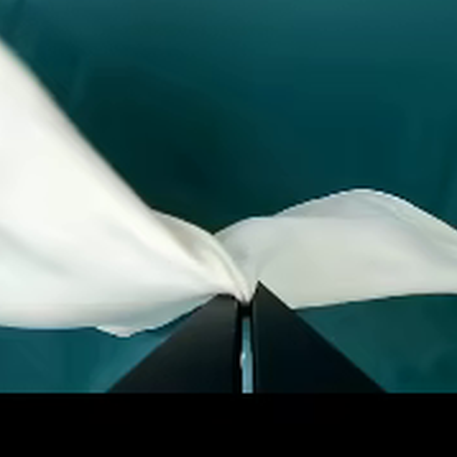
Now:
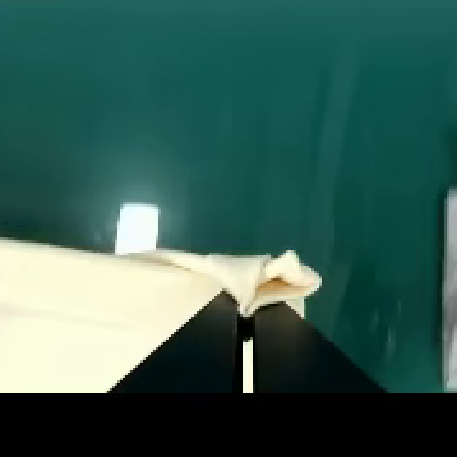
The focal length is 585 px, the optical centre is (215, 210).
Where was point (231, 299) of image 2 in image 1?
on the gripper
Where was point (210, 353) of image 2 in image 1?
on the gripper
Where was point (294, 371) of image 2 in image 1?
on the gripper
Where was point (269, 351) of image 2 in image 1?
on the gripper
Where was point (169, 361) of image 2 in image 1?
on the gripper
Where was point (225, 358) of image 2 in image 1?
on the gripper
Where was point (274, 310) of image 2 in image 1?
on the gripper
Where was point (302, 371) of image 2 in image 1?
on the gripper
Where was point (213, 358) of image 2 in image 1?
on the gripper
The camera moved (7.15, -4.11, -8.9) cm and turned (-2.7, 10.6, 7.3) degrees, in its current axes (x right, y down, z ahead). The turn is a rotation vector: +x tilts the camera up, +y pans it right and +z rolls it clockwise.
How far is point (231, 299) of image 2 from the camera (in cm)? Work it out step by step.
Match in image 1: it moves with the camera, so can't triangulate
Depth by eye ~ 15.0 cm
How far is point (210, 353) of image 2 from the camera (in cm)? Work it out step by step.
Match in image 1: it moves with the camera, so can't triangulate
Depth by eye ~ 11.9 cm
